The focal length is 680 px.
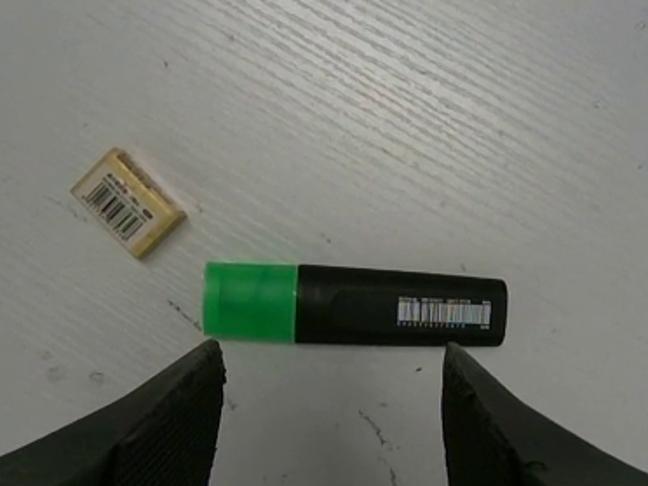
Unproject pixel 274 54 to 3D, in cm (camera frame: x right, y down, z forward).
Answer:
(-1.7, -6.6, 24.4)

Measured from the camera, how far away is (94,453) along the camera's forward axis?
0.087 meters

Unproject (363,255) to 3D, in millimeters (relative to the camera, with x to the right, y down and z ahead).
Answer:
(14, 5, 245)

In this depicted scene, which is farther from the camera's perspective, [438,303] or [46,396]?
[46,396]

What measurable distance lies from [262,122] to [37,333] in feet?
0.367

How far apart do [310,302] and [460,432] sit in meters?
0.120

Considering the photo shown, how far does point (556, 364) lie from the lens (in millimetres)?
242

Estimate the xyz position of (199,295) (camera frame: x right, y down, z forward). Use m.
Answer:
(-0.045, 0.019, 0.248)

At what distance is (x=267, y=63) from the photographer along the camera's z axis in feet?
0.803

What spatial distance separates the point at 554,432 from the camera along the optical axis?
0.309 feet

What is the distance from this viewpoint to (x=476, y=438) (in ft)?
0.327

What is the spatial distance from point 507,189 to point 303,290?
81mm

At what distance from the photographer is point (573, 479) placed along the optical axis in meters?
0.075

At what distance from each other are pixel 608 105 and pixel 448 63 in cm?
5.9

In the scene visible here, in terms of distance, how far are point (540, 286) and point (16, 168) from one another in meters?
0.193

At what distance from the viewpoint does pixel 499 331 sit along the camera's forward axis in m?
0.234

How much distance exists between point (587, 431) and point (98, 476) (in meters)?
0.209

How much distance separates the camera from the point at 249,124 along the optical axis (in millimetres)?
246

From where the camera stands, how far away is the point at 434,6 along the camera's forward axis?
24.1 cm
